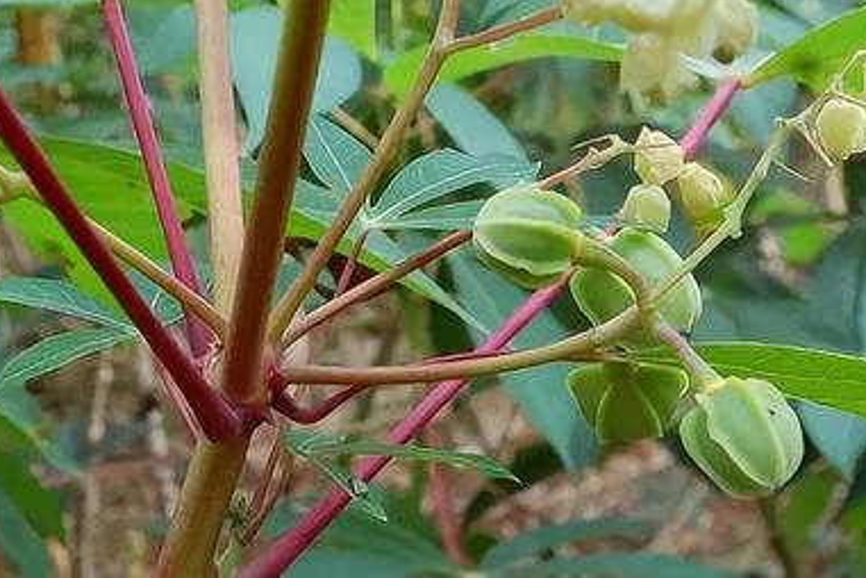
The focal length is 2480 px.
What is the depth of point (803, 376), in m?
0.270
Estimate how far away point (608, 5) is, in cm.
22.4
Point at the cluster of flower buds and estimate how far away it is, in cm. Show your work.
Pixel: (664, 1)
Edges: (560, 3), (748, 1)
Size in pixels = √((748 - 560)² + (3 - 1)²) = 188 px
Real size ≈ 1.7 cm
Depth = focal length · real size / size in pixels = 2480 · 1.7 / 188 = 22.4 cm
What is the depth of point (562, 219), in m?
0.250
